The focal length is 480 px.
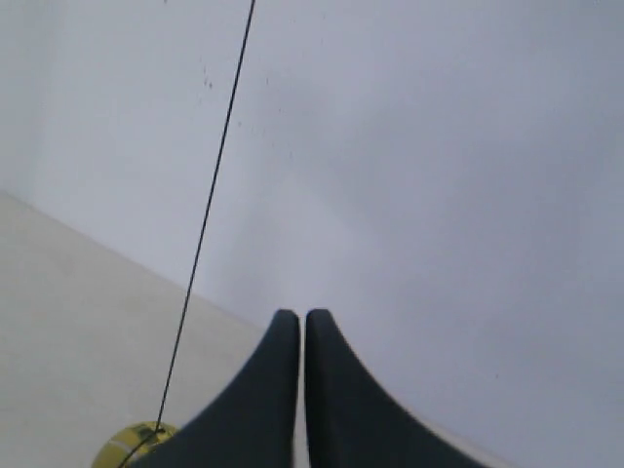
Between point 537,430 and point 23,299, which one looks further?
point 23,299

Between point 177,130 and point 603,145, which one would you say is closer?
point 603,145

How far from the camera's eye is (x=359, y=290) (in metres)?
0.637

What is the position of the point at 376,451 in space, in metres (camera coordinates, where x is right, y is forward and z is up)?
(0.008, 0.062, -0.030)

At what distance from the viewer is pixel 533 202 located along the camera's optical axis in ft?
1.710

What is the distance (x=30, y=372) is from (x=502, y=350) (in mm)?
532

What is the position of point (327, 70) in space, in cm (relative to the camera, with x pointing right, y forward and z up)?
(2.0, 59.0, 17.6)

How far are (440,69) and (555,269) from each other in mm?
251

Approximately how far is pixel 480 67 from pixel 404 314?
30.8 centimetres

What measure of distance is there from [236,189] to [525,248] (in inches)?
15.07

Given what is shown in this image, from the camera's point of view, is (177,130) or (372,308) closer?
(372,308)

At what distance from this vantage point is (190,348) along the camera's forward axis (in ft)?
2.101

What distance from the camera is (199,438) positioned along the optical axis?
6.5 cm

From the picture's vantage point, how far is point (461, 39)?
51.6cm

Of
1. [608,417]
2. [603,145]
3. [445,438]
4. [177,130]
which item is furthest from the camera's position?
[177,130]

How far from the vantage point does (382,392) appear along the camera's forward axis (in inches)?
3.10

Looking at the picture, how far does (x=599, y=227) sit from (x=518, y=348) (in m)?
0.166

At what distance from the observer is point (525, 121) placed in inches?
19.98

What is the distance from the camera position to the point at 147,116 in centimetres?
72.8

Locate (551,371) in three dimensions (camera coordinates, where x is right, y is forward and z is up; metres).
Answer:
(0.274, 0.553, -0.180)

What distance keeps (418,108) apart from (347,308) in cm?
27.8

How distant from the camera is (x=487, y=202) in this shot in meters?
0.542

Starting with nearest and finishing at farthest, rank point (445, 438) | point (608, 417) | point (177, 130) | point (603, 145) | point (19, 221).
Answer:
1. point (603, 145)
2. point (608, 417)
3. point (445, 438)
4. point (177, 130)
5. point (19, 221)
